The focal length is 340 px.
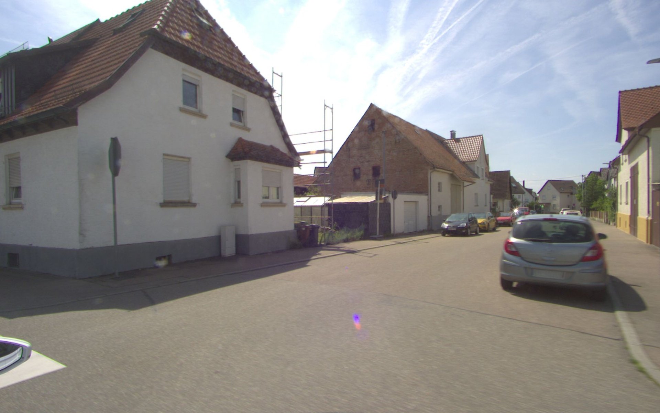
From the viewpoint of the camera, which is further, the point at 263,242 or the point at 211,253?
the point at 263,242

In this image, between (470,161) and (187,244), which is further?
(470,161)

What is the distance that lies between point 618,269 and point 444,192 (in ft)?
66.0

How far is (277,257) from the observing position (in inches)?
450

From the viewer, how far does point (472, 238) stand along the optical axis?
19.0m

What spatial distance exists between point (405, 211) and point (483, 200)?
21433 millimetres

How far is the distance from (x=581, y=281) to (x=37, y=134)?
497 inches

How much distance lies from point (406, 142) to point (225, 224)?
19115mm

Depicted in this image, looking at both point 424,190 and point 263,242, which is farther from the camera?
point 424,190

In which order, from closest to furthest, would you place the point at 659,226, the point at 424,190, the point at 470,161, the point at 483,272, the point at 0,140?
the point at 483,272
the point at 0,140
the point at 659,226
the point at 424,190
the point at 470,161

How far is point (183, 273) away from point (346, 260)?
491 centimetres

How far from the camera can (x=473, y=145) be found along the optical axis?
1532 inches

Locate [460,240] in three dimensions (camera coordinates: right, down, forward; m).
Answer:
(6.95, 1.44, 18.07)

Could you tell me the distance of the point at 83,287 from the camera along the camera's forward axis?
7077 millimetres

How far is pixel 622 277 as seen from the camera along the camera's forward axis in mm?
7919

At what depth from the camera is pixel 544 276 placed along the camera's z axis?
19.5 ft

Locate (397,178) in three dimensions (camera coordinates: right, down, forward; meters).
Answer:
(5.49, -2.73, 27.52)

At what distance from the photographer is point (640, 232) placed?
58.6 ft

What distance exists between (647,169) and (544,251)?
15574 millimetres

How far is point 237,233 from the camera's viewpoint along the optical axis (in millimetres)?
12126

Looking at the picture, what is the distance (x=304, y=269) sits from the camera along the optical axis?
9292mm

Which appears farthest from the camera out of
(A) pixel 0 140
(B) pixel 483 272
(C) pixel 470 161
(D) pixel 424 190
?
(C) pixel 470 161

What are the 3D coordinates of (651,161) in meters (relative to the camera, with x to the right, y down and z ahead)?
(14.39, -2.22, 15.10)
